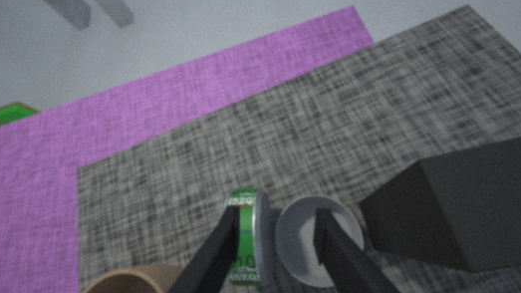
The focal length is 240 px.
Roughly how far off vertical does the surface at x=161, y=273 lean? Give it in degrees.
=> 1
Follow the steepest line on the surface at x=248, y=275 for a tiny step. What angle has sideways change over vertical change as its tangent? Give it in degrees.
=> 42
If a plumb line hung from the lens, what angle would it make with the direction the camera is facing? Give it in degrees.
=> 23
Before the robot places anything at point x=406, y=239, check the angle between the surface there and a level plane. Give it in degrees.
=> 90
